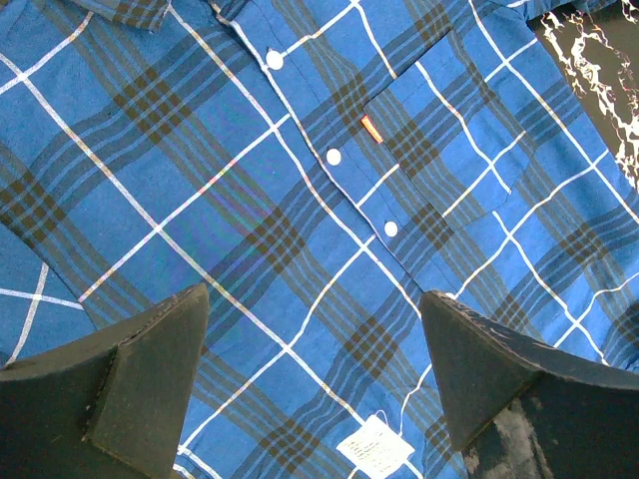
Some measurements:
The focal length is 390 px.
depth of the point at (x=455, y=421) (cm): 11.8
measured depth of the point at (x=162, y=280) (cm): 25.6
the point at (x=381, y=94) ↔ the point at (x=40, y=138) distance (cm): 24.9
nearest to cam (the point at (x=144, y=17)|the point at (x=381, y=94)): point at (x=144, y=17)
